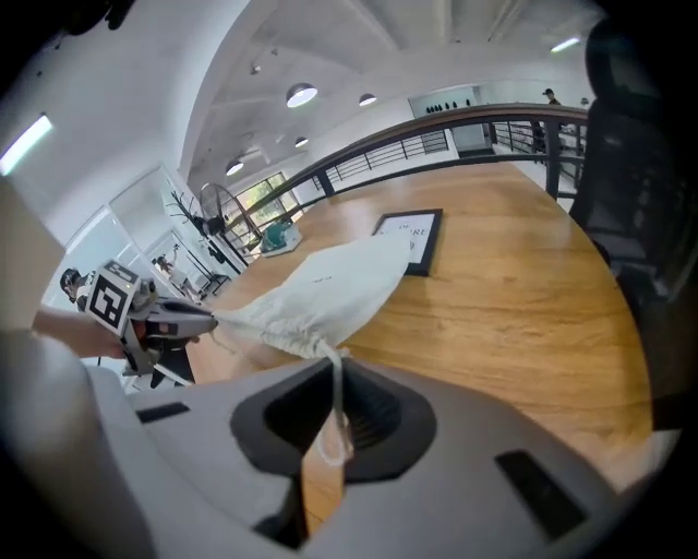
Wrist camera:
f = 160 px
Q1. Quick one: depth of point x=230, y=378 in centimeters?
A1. 24.6 cm

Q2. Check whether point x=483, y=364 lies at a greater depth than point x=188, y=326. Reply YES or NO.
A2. NO

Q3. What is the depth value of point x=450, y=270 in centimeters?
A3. 21.6 cm

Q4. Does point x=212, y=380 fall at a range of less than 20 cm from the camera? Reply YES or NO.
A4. NO

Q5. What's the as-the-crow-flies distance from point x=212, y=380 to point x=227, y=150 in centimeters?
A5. 639.4 cm

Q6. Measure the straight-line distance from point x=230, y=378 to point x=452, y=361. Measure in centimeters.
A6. 34.6 cm

